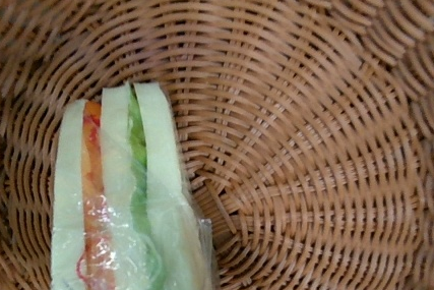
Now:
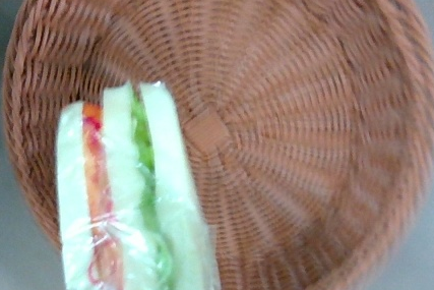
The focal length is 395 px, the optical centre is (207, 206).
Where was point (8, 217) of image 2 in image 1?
out of view
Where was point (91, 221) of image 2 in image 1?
moved
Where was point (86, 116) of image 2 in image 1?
moved
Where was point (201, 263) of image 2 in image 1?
moved
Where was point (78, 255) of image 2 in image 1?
moved
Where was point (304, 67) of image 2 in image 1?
[353, 137]
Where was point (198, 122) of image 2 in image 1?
hidden
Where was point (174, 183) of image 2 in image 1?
moved
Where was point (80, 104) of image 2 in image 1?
moved
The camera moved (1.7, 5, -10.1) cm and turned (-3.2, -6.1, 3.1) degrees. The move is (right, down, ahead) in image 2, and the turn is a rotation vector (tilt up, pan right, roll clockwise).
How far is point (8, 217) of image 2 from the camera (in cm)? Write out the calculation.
Match in image 1: out of view, so can't triangulate
Estimated depth ≈ 38.1 cm
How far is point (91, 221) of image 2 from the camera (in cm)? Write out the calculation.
Match in image 1: it moved, so can't triangulate
Estimated depth ≈ 11.7 cm
